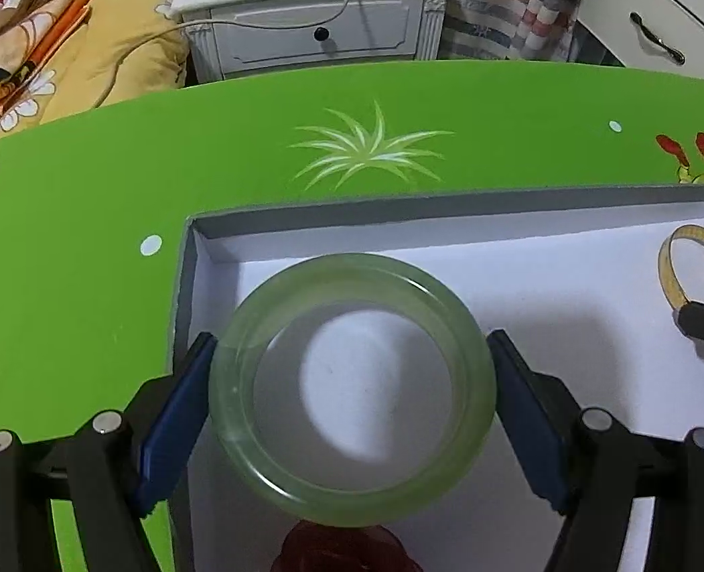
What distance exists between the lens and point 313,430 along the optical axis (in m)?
0.133

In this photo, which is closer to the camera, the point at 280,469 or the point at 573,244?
the point at 280,469

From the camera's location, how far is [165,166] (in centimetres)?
18.1

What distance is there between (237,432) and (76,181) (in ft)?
0.545

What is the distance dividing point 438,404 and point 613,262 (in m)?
0.107

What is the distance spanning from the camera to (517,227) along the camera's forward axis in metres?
0.161

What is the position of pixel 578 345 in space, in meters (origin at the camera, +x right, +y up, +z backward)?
(0.091, -0.027, -0.148)

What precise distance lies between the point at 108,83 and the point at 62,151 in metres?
0.390

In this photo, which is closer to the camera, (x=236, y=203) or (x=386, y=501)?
(x=386, y=501)

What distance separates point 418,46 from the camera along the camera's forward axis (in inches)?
28.72

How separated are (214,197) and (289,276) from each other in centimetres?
7.9

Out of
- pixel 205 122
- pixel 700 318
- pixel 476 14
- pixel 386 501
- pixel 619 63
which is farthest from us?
pixel 476 14

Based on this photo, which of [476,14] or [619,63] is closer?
[619,63]

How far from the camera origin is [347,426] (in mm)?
135

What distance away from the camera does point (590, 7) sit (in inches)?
20.21

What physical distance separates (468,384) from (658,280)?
0.455 ft

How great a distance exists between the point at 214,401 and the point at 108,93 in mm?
543

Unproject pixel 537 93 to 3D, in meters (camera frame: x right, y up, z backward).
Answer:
(0.117, 0.117, -0.219)

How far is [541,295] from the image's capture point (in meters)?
0.157

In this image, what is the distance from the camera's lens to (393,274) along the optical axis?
0.376ft

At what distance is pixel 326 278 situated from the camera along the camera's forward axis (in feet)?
0.385

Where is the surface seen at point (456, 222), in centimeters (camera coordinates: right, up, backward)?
(4.0, 2.4, -15.4)

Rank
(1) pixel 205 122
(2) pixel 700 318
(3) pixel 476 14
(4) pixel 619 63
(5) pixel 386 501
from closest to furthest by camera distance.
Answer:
(5) pixel 386 501
(2) pixel 700 318
(1) pixel 205 122
(4) pixel 619 63
(3) pixel 476 14
